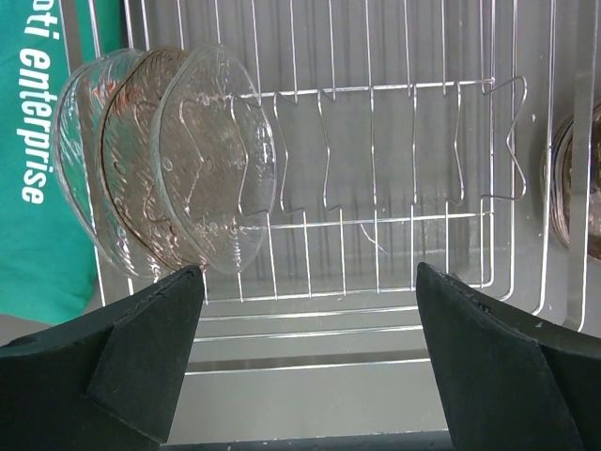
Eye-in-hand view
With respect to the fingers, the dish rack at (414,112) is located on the right.
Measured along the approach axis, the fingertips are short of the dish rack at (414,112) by 0.204 meters.
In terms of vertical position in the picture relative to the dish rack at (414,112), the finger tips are further down.
